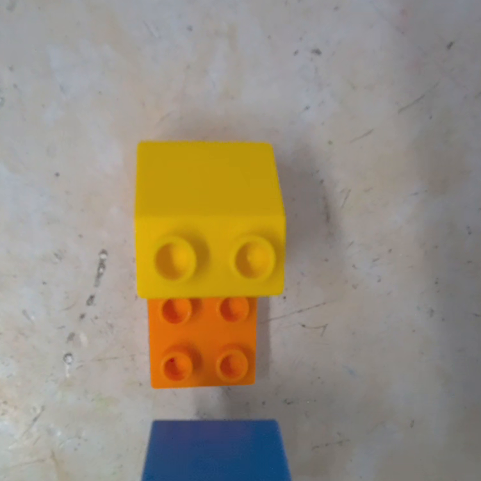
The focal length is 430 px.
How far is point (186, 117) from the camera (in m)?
0.118
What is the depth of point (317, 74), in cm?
11.8
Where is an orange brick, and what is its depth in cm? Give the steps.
Location: (201, 331)
Endpoints: (149, 343), (256, 340)
Size in the image = sqrt((256 - 149)^2 + (343 - 340)^2) = 107 px
Actual size ≈ 2.9 cm
Distance from the camera = focal length * actual size / size in the image = 430 * 2.9 / 107 = 11.7 cm
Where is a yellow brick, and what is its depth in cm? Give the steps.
Location: (210, 206)
Endpoints: (134, 220), (284, 220)
Size in the image = 284 - 134 = 150 px
Actual size ≈ 3.0 cm
Distance from the camera = focal length * actual size / size in the image = 430 * 3.0 / 150 = 8.6 cm
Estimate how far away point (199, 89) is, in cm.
11.7
